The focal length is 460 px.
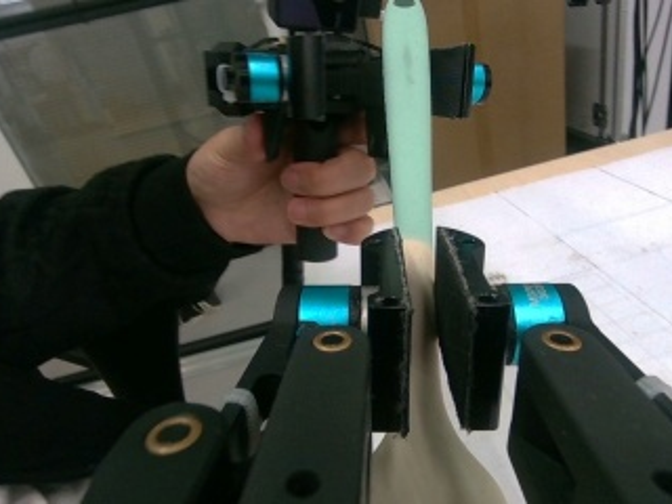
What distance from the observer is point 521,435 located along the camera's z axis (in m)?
0.071

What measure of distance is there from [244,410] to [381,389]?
24 mm

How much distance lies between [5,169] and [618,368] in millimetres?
2351

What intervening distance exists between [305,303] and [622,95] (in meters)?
2.249

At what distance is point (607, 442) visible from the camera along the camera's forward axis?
4.9cm

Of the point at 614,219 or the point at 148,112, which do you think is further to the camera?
the point at 148,112

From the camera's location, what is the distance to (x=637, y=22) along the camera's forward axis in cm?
112.0

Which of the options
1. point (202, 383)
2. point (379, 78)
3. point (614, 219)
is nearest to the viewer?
point (379, 78)

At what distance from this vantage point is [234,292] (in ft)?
6.143

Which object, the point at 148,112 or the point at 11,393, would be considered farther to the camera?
the point at 148,112

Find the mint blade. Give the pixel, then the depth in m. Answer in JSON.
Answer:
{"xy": [408, 137], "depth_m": 0.104}

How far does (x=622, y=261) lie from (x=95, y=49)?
6.368ft

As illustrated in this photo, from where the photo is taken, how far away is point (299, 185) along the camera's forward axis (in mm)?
248

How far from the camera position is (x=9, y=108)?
1814mm

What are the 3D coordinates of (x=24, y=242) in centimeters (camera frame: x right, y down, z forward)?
(-22.5, -0.7, 34.8)

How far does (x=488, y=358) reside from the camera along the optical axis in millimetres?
73

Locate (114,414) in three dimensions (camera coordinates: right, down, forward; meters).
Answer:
(-0.188, 0.139, 0.405)

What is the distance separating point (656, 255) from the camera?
0.357 meters
